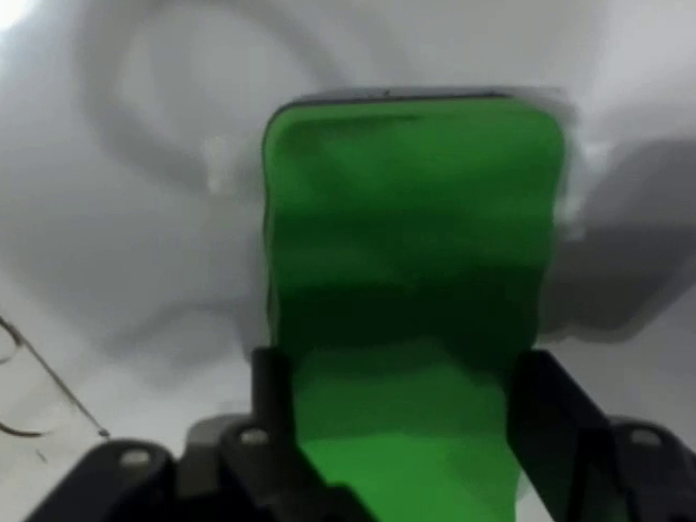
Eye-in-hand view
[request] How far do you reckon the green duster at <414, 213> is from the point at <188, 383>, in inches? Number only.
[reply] 2.8
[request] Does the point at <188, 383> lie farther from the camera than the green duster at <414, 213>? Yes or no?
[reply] yes
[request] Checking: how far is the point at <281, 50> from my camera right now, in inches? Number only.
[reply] 6.4
